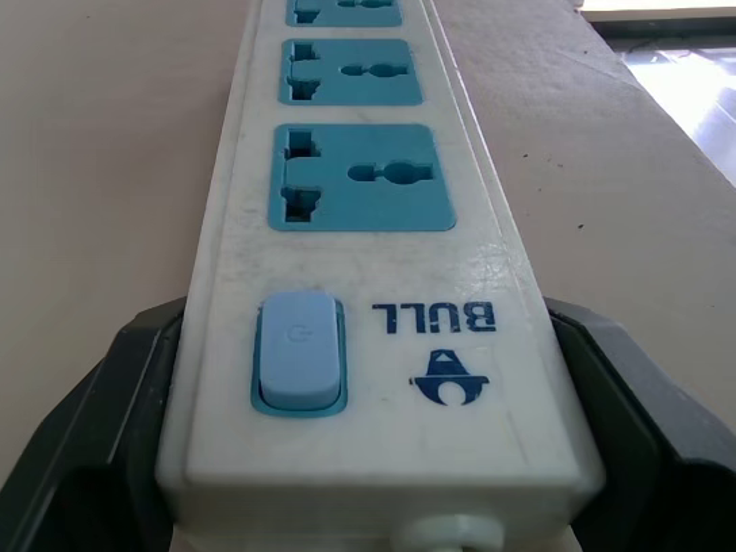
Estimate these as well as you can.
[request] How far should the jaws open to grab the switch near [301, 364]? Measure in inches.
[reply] ~0.5 inches
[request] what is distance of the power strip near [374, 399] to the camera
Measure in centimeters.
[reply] ~7.1 centimeters
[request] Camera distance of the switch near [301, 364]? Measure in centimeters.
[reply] ~7.2 centimeters
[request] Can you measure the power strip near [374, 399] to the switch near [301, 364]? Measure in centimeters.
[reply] ~1.1 centimeters
